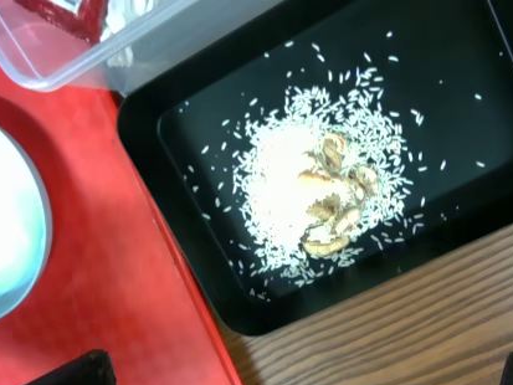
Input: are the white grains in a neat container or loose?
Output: They're loose, piled up in the middle with some scattered around.
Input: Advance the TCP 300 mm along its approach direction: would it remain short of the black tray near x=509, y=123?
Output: No.
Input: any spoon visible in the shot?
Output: No, no spoon in view.
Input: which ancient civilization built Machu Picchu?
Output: The Inca
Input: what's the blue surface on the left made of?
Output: The surface on the left is red, not blue, and I can't tell for sure what it's made of.
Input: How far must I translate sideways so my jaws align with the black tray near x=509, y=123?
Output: 139 mm to the right, roughly.
